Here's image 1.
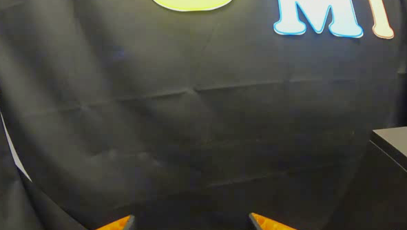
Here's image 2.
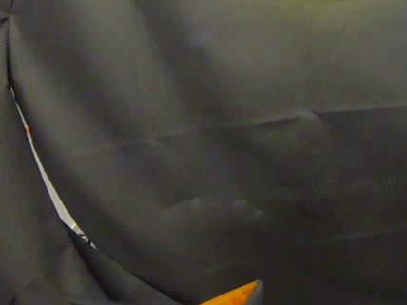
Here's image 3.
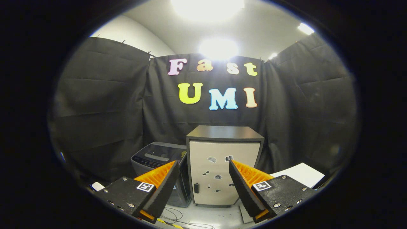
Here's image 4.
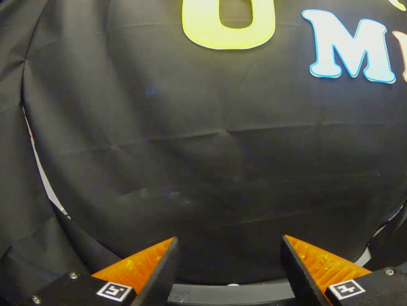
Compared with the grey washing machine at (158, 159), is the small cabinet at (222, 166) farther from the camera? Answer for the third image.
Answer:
no
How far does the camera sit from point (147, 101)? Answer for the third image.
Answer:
1153 millimeters
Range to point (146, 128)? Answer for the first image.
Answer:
672 millimeters
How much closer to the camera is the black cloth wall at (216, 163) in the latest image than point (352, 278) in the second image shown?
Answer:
144 millimeters
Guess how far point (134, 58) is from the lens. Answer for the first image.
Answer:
605 millimeters
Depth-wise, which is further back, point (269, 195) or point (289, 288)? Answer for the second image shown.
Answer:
point (289, 288)
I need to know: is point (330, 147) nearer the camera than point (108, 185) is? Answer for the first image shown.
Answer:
no
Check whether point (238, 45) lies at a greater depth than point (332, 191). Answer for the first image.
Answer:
no
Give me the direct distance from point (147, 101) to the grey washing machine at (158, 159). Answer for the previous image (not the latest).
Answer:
878 millimeters
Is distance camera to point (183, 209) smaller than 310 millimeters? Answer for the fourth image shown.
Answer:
no
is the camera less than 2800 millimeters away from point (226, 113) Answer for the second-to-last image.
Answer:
yes
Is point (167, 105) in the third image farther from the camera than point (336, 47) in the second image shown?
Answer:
yes
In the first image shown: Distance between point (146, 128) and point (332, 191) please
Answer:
873 millimeters
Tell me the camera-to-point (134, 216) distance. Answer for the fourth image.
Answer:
620 millimeters
